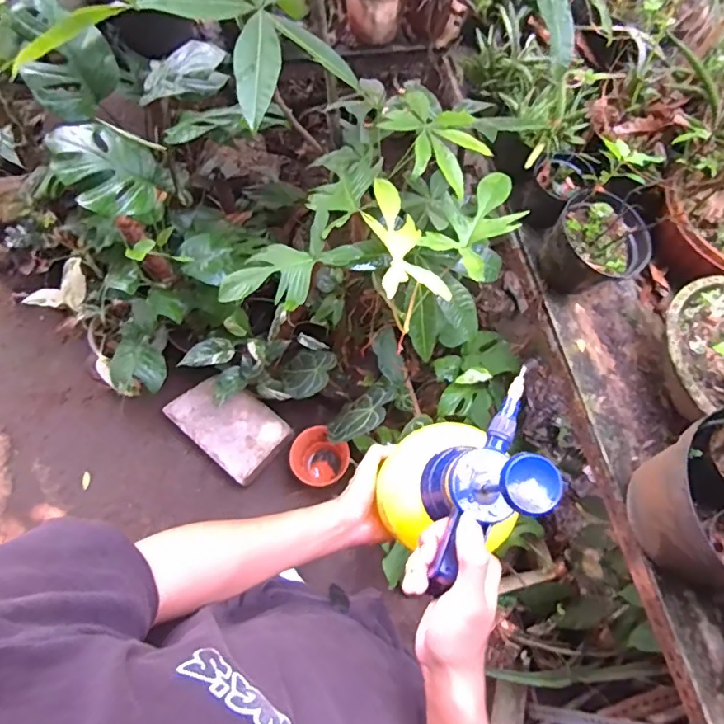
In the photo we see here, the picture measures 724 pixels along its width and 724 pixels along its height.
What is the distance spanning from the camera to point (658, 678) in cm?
107.4

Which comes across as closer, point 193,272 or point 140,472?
point 193,272

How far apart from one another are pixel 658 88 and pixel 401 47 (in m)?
0.587

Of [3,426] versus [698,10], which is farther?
[3,426]

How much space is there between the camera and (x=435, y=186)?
943 mm

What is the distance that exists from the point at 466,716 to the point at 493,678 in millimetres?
1106

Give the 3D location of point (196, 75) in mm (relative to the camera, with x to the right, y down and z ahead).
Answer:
(-337, -584, 1047)

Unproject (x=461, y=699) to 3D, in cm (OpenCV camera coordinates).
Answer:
(6.7, 22.8, 34.7)

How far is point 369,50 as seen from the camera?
1.249 metres

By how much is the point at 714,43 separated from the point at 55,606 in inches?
55.96

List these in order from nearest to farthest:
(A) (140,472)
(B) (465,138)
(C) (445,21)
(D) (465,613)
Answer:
(D) (465,613)
(B) (465,138)
(C) (445,21)
(A) (140,472)

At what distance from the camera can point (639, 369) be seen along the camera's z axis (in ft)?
3.183

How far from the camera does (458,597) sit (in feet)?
1.137

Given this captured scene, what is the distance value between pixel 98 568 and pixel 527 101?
1073mm

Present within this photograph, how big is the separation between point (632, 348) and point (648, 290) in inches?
5.72

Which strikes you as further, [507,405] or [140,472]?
[140,472]

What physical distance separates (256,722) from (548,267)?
916 mm

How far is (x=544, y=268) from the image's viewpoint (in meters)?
1.002

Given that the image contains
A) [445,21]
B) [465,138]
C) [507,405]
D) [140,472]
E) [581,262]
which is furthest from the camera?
[140,472]

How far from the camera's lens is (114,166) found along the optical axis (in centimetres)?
99.1

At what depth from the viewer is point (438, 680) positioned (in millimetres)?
356

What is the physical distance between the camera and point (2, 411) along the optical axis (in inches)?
59.56

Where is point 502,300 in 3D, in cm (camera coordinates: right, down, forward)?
(73.8, -32.2, 269.3)
